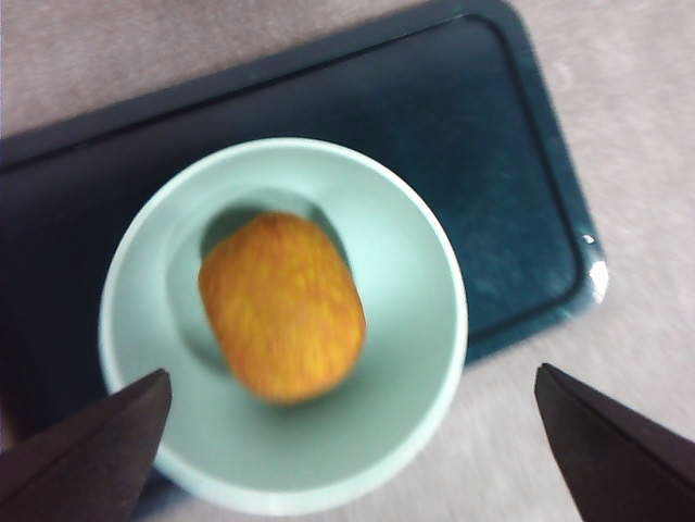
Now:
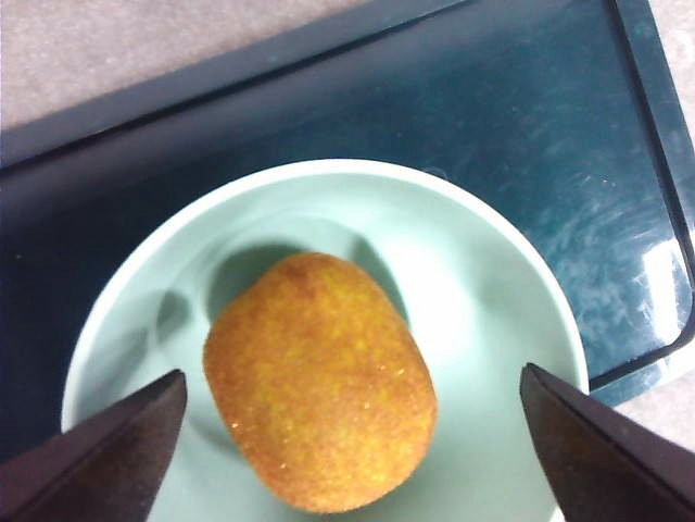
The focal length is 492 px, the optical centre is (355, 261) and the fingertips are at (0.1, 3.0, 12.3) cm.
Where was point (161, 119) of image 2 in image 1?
[168, 118]
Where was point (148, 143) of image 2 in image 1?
[158, 136]
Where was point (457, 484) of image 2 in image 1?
[376, 387]
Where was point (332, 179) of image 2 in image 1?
[295, 157]
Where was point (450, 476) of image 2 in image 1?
[371, 381]
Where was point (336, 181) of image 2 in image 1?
[299, 155]
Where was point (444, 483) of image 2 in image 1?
[367, 386]
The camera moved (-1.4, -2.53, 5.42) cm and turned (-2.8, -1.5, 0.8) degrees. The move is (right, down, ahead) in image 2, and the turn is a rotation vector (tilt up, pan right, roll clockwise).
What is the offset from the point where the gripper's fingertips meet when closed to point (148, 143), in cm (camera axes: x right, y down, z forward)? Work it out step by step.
In image 1: (158, 136)
Lens distortion: small
Without the rotation = (158, 136) rotated by (2.8, 1.5, -0.8) degrees = (168, 114)
Parallax in y = 114 - 143 = -29 px
Pixels from centre = 114 - 261 = -147 px
Depth = (focal length * move down - pixels from centre * move ahead) / parallax = (492 * (-2.53) - (-147) * 5.42) / (-29) = (-1244.76 - (-796.74)) / (-29) = -448.02 / (-29) = 15.4 cm
Right of the camera = (x - centre x) * depth / focal length = (148 - 355) * 15.4 / 492 = -6.5 cm
Down from the camera = (y - centre y) * depth / focal length = (143 - 261) * 15.4 / 492 = -3.7 cm
From the fingertips = (right, down, depth) - fingertips = (-6.5, -3.7, 15.4) - (0.1, 3.0, 12.3) = (-6.6, -6.7, 3.1) cm
Between the fingers? no
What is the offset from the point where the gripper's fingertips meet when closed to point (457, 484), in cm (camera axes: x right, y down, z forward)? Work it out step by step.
In image 1: (376, 387)
Lens distortion: small
Without the rotation = (376, 387) rotated by (2.8, 1.5, -0.8) degrees = (390, 361)
Parallax in y = 361 - 484 = -123 px
Pixels from centre = 361 - 261 = 100 px
Depth = (focal length * move down - pixels from centre * move ahead) / parallax = (492 * (-2.53) - 100 * 5.42) / (-123) = (-1244.76 - 542) / (-123) = -1786.76 / (-123) = 14.5 cm
Right of the camera = (x - centre x) * depth / focal length = (457 - 355) * 14.5 / 492 = 3.0 cm
Down from the camera = (y - centre y) * depth / focal length = (484 - 261) * 14.5 / 492 = 6.6 cm
From the fingertips = (right, down, depth) - fingertips = (3.0, 6.6, 14.5) - (0.1, 3.0, 12.3) = (2.9, 3.6, 2.2) cm
Between the fingers? no
